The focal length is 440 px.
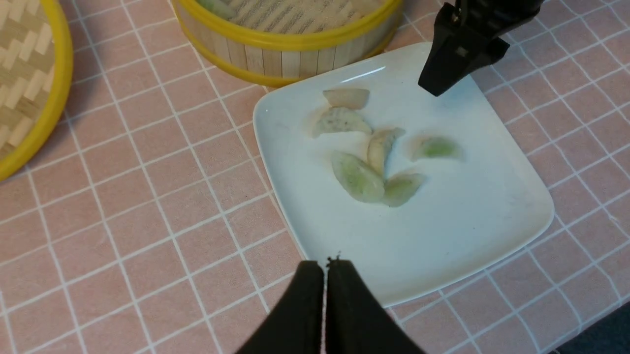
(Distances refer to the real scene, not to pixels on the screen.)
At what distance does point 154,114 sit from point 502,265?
0.362 meters

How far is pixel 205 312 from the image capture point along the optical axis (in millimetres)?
373

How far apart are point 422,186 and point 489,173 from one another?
70mm

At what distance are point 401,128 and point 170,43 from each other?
0.861 ft

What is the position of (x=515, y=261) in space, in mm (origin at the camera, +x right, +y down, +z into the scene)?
(182, 73, 409)

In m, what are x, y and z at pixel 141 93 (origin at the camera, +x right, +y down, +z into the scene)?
(-0.177, -0.091, 0.453)

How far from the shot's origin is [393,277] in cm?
39.4

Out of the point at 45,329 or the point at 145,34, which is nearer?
the point at 45,329

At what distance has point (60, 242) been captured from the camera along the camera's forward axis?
1.272 ft

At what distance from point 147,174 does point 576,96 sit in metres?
0.458

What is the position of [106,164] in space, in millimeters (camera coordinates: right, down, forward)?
(-197, -17, 419)

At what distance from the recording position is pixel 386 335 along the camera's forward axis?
3.08 inches

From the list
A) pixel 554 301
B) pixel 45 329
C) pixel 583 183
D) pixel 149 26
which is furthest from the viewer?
pixel 149 26

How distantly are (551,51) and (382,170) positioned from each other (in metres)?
0.266

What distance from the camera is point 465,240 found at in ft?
1.348

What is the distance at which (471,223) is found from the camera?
0.417 m

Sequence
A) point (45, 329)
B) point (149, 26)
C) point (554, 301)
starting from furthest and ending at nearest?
point (149, 26), point (554, 301), point (45, 329)

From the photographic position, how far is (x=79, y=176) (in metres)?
0.413

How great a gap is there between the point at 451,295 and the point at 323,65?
25.2cm

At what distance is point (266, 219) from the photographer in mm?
409

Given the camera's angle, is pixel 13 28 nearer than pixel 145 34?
Yes

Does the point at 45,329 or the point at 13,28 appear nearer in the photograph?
the point at 45,329

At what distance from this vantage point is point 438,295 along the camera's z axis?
0.391 m
